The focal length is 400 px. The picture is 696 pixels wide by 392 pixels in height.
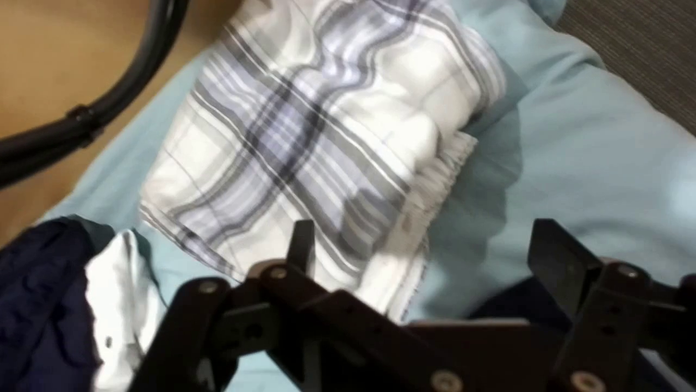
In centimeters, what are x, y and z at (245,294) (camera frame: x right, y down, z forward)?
(-3.0, 2.8, 11.3)

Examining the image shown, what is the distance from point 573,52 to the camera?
0.274 m

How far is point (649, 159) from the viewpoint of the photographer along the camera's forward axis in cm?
23.9

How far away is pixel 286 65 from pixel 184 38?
0.130 meters

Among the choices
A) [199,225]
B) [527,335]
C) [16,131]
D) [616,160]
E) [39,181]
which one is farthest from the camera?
[39,181]

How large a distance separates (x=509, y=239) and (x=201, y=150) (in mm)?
232

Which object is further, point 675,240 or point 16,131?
point 16,131

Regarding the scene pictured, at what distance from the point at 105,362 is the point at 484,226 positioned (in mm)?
317

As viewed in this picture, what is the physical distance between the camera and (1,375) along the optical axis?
1.058 ft

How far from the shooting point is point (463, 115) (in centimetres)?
22.7

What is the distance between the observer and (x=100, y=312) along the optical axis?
34.1 cm

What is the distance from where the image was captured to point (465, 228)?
270 millimetres

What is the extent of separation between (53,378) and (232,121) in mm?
248

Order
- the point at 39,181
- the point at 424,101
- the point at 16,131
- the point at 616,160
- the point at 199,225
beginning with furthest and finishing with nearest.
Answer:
the point at 39,181 → the point at 16,131 → the point at 199,225 → the point at 616,160 → the point at 424,101

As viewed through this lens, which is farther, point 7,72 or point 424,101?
point 7,72

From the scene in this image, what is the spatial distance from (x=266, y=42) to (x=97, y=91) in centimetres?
16.6

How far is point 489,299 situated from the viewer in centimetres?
25.8

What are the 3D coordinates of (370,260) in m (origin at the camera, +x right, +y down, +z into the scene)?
(0.012, 0.036, 0.229)

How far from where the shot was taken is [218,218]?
279 millimetres

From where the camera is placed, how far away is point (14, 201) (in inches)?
15.14

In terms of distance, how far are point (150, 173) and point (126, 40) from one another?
0.111 m

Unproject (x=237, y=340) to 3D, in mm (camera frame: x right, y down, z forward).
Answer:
(-32, 40, 112)
